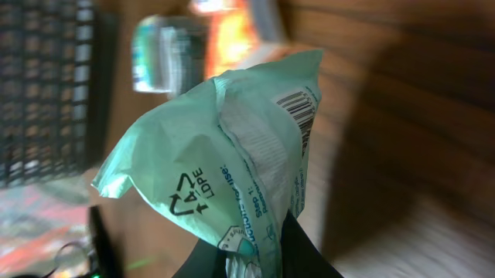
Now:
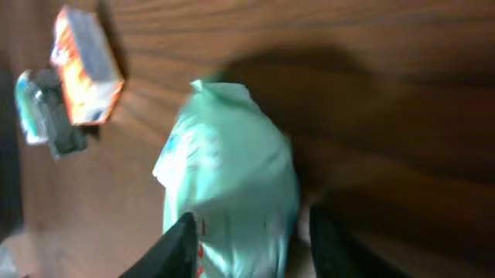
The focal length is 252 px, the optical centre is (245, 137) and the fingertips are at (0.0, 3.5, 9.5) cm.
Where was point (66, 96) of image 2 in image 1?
[214, 50]
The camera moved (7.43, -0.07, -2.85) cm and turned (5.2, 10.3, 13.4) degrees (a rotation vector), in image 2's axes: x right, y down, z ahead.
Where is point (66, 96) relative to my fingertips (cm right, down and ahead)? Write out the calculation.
Same point in image 1: (214, 50)
Lens distortion: small
With the camera's turn undone = (214, 50) rotated by (-5.2, -10.3, -13.4) degrees = (151, 86)
Parallax in x = 151 − 66 = 85 px
Pixels from centre = 151 − 245 = -94 px
Depth = (focal length × move right − pixels from centre × move ahead) ÷ parallax = (252 × 7.43 − (-94) × (-2.85)) ÷ 85 = (1872.36 − 267.9) ÷ 85 = 1604.46 ÷ 85 = 18.9 cm
Right of the camera ≈ -13.6 cm
Down from the camera ≈ -3.1 cm
From the fingertips = (right, down, depth) − fingertips = (-13.6, -3.1, 18.9) − (0.0, 3.5, 9.5) = (-13.6, -6.6, 9.4) cm
Between the fingers? no
